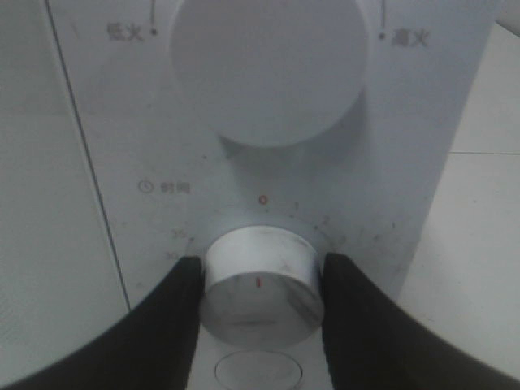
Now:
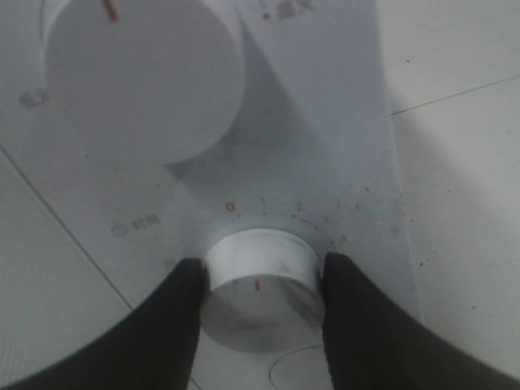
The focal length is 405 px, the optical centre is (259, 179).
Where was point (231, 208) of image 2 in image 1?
[264, 201]
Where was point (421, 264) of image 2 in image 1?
hidden
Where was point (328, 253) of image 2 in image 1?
on the gripper
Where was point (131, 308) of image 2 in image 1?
[117, 266]
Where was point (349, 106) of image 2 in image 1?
[415, 146]
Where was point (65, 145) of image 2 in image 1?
[132, 88]
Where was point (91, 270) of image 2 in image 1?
[96, 217]
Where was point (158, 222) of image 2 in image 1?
[188, 192]
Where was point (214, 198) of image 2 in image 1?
[252, 187]
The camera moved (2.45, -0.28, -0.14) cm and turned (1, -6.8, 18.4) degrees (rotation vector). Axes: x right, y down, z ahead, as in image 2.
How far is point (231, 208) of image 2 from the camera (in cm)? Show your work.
Same point in image 1: (264, 201)
Lens distortion: small
Without the rotation = (264, 201) rotated by (-1, 6.8, -18.4) degrees = (320, 198)
Shift in x = 320 - 231 = 89 px
Pixels from centre = 320 - 259 = 61 px
Depth = (focal length * move right - pixels from centre * move ahead) / shift = (405 * 2.45 - 61 * (-0.14)) / 89 = (992.25 - (-8.54)) / 89 = 1000.79 / 89 = 11.2 cm
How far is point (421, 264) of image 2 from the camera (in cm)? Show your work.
Same point in image 1: hidden, so can't triangulate
Estimated depth: about 24.5 cm
